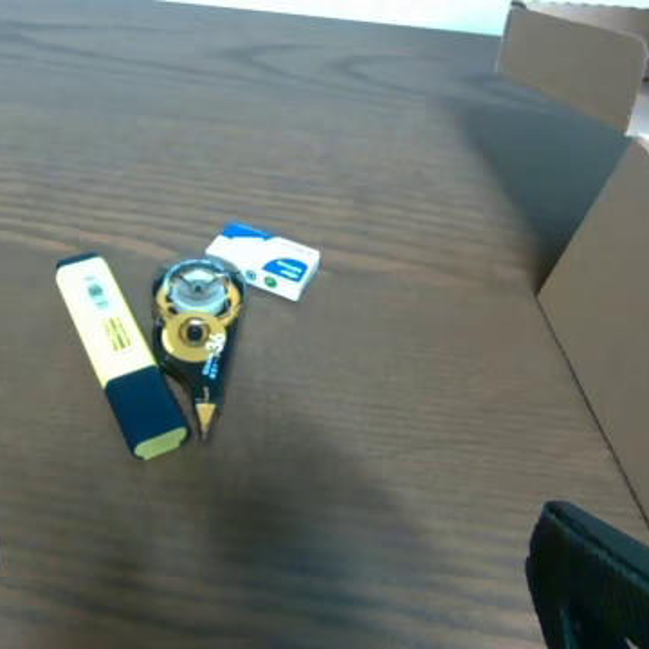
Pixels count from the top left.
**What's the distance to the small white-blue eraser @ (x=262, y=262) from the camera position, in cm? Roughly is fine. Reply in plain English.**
The small white-blue eraser @ (x=262, y=262) sits 30 centimetres from the camera.

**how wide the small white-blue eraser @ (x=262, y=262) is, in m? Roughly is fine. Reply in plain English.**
The width of the small white-blue eraser @ (x=262, y=262) is 0.03 metres.

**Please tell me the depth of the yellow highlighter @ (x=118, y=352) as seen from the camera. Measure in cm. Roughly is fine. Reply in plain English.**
Seen from the camera, the yellow highlighter @ (x=118, y=352) lies at a depth of 25 centimetres.

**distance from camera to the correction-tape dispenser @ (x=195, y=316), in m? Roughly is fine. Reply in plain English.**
The correction-tape dispenser @ (x=195, y=316) is at a depth of 0.27 metres.

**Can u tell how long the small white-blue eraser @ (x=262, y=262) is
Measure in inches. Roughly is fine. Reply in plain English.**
The physical length of the small white-blue eraser @ (x=262, y=262) comes to roughly 2 inches.

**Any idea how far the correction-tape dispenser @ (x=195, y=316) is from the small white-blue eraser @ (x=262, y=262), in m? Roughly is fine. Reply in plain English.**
The estimated distance from the small white-blue eraser @ (x=262, y=262) to the correction-tape dispenser @ (x=195, y=316) is 0.05 metres.

